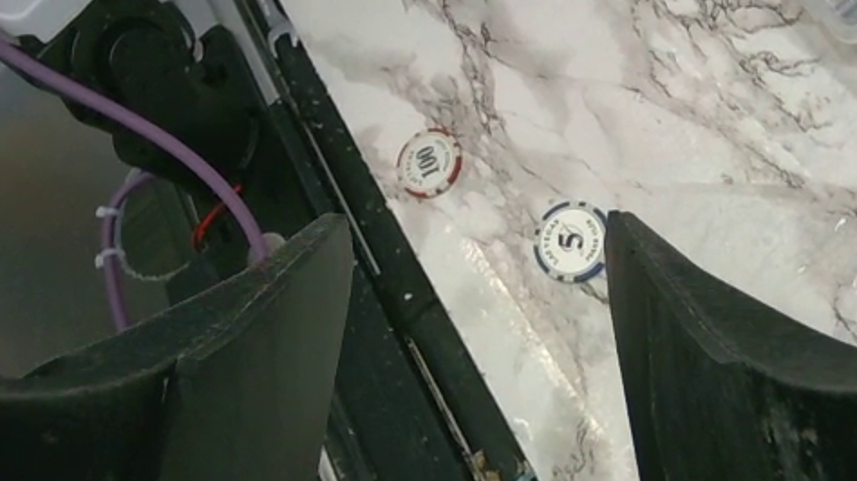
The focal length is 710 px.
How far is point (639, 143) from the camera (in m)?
0.35
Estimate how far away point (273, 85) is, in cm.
47.5
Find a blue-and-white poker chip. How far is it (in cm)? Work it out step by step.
Location: (570, 232)
Edges: (569, 201), (569, 282)
Span in the image = 282 - 201 = 81 px
True span ≈ 4.0 cm
Distance from the camera = focal length * true span / span in the image = 710 * 4.0 / 81 = 35.1 cm
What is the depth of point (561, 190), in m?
0.36
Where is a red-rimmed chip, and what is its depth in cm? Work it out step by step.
Location: (431, 160)
Edges: (430, 129), (430, 198)
Span in the image = 198 - 129 = 69 px
True span ≈ 4.0 cm
Distance from the camera = focal length * true span / span in the image = 710 * 4.0 / 69 = 41.2 cm
